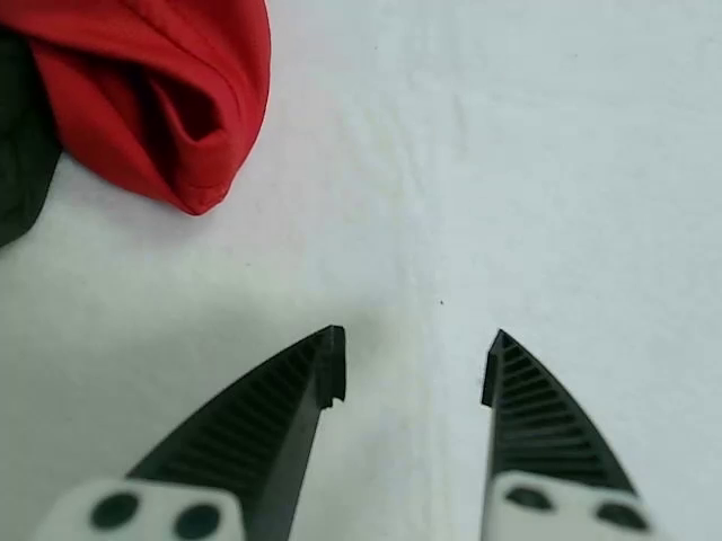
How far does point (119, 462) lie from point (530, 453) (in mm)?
104

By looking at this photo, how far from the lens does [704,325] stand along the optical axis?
0.592ft

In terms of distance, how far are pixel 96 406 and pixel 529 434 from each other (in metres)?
0.109

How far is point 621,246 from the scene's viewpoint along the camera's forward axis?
180mm

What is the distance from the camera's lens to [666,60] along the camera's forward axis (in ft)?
0.662

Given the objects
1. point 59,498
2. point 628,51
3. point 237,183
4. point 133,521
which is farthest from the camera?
point 628,51

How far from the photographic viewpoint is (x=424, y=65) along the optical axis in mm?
177

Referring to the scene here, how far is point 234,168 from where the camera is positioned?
0.468ft

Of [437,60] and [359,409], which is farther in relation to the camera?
[437,60]

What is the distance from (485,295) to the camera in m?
0.164

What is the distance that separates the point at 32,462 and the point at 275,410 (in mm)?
76

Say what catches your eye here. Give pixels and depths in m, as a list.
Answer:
- red shirt (169, 102): 0.133 m

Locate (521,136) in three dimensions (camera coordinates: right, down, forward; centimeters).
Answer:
(5.3, -4.7, 18.0)

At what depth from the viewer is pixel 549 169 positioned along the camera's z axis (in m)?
0.180

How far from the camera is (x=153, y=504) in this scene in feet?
0.241

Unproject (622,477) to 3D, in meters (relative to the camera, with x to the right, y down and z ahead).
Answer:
(0.040, 0.033, 0.082)

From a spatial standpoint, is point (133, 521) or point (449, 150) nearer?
point (133, 521)

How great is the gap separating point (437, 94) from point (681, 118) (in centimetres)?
10.0
